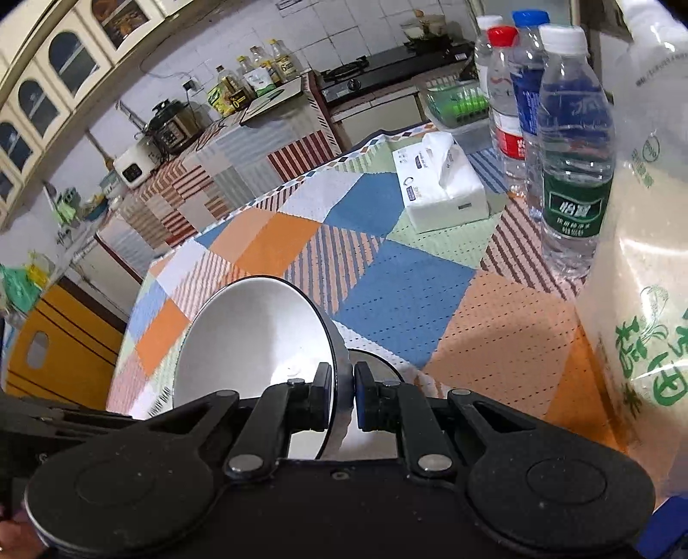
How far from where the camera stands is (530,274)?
281 millimetres

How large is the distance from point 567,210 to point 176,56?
1788 millimetres

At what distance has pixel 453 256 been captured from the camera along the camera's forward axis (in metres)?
0.34

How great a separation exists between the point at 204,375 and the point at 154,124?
1639mm

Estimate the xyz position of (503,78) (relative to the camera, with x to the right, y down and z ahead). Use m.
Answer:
(0.162, -0.219, 0.230)

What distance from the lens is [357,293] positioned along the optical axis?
1.208ft

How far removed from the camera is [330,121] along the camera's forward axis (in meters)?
1.15

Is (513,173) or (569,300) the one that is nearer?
(569,300)

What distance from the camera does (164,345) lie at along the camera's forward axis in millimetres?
486

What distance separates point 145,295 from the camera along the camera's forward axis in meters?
0.63

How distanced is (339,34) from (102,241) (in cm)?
165.2

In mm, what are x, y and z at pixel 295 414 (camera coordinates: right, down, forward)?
(-14, 37, 98)

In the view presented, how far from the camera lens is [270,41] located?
3.770 feet

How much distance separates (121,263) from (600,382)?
2018 mm

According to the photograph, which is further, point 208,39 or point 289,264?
point 208,39

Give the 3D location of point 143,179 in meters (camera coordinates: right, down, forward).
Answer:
(-1.018, -0.629, 1.364)

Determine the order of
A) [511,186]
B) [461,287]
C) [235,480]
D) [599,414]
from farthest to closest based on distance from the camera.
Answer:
[511,186] → [461,287] → [599,414] → [235,480]

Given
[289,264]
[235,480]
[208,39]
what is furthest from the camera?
[208,39]

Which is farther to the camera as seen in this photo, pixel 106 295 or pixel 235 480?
pixel 106 295

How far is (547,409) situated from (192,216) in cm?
157.0

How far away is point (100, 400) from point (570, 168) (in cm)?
95.0

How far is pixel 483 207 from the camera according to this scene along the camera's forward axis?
333 millimetres

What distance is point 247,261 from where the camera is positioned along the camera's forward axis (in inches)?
19.97
